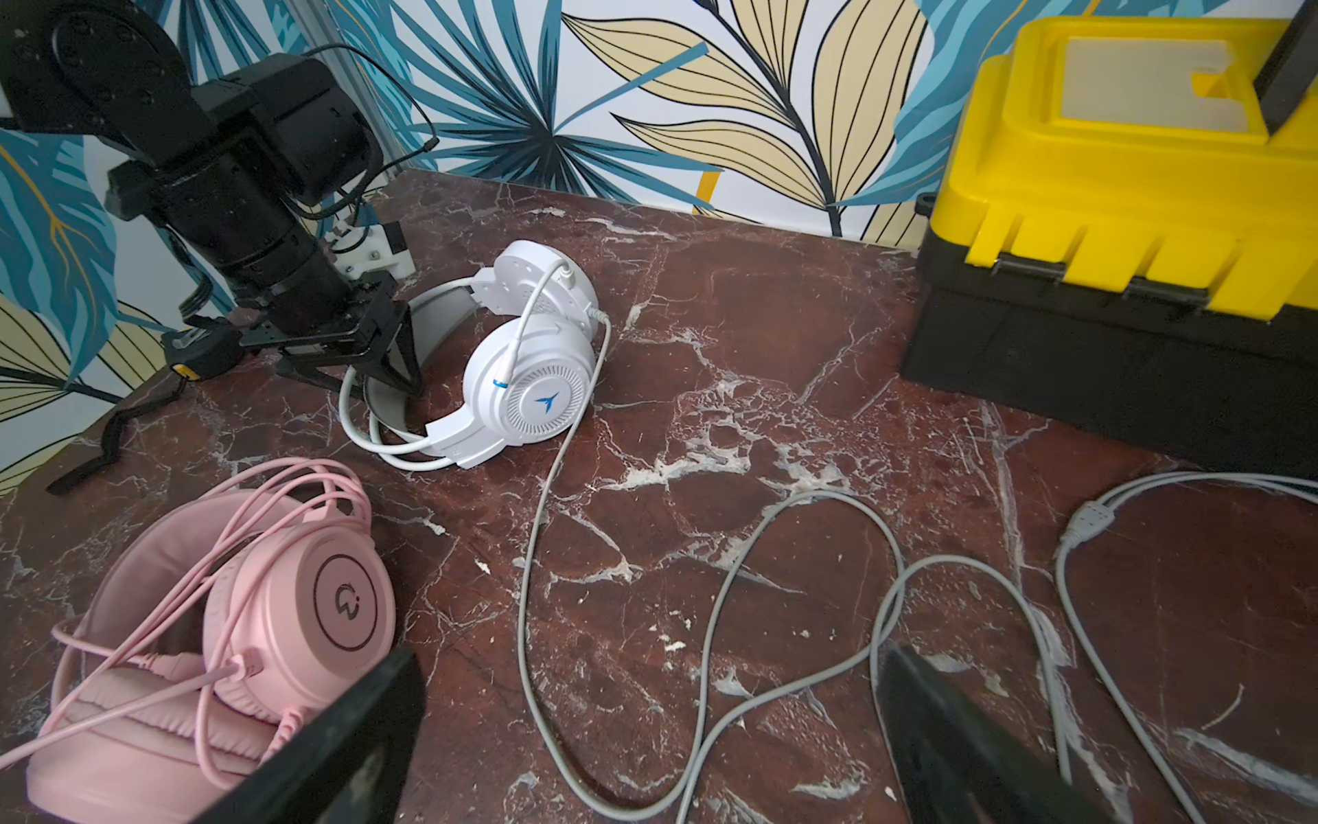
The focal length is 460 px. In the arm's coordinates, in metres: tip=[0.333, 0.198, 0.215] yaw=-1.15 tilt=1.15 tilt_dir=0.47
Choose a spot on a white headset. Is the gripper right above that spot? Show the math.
White headset: at (526, 386)
Where the gripper would land: (687, 753)
Offset right in the picture ≈ -0.095 m
Offset up in the picture ≈ 0.190 m
Picture right, in the arm's axes = (cos(yaw), sin(yaw)) = (cos(-1.15), sin(-1.15)) = (0.408, -0.913)
Picture up, in the arm's axes = (-sin(yaw), cos(yaw)) = (0.913, 0.408)
Move = offset right * picture right + offset up * picture up = -0.095 * (0.408, -0.913) + 0.190 * (0.913, 0.408) = (0.135, 0.164) m
New position = tip + move = (0.333, 0.198) + (0.135, 0.164) = (0.468, 0.362) m
Length of the move = sqrt(0.135^2 + 0.164^2) = 0.212 m
Lined up (within 0.02 m)? 0.212 >= 0.02, so no
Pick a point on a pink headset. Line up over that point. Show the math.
Pink headset: at (320, 605)
Where the gripper would land: (687, 753)
Offset right in the picture ≈ -0.190 m
Offset up in the picture ≈ 0.060 m
Picture right, in the arm's axes = (cos(yaw), sin(yaw)) = (cos(-1.15), sin(-1.15)) = (0.408, -0.913)
Picture up, in the arm's axes = (-sin(yaw), cos(yaw)) = (0.913, 0.408)
Move = offset right * picture right + offset up * picture up = -0.190 * (0.408, -0.913) + 0.060 * (0.913, 0.408) = (-0.023, 0.198) m
New position = tip + move = (0.333, 0.198) + (-0.023, 0.198) = (0.310, 0.396) m
Length of the move = sqrt((-0.023)^2 + 0.198^2) = 0.199 m
Lined up to begin with (within 0.02 m)? 0.199 >= 0.02, so no
